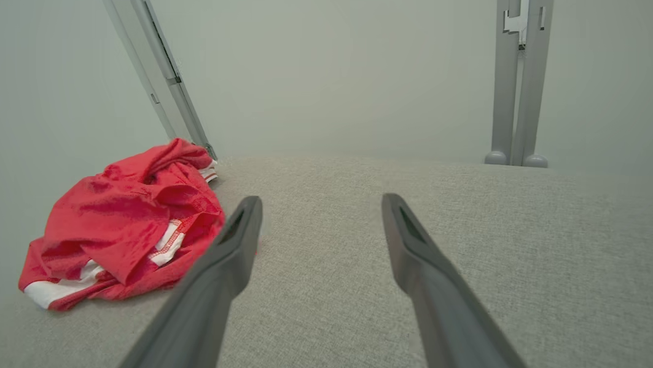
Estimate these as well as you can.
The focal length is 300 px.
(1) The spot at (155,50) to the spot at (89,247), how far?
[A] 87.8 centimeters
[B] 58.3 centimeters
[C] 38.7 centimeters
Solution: [A]
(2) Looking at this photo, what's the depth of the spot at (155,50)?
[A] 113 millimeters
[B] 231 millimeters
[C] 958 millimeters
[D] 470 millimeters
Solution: [C]
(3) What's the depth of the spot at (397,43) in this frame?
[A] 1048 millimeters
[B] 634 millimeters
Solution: [B]
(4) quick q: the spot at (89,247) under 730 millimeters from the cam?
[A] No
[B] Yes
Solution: [B]
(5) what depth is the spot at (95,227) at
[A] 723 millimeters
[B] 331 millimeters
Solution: [B]
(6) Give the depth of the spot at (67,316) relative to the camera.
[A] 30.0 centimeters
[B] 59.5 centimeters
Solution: [A]
